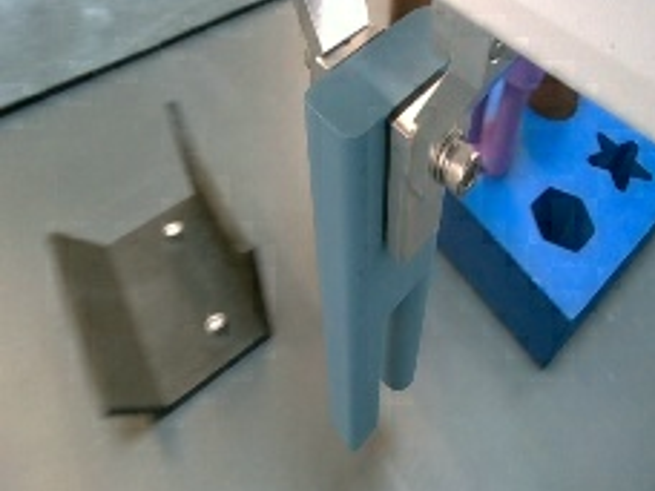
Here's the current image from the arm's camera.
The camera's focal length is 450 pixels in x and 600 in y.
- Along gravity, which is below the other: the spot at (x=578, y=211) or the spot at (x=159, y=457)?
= spot at (x=159, y=457)
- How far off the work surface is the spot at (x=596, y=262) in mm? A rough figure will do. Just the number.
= 50
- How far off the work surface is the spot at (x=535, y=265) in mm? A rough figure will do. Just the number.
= 50
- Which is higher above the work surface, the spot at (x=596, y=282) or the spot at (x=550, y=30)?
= spot at (x=550, y=30)
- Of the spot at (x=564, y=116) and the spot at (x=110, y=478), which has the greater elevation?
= spot at (x=564, y=116)
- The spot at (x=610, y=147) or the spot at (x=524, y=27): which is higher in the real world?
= spot at (x=524, y=27)
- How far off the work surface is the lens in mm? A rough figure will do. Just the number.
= 278
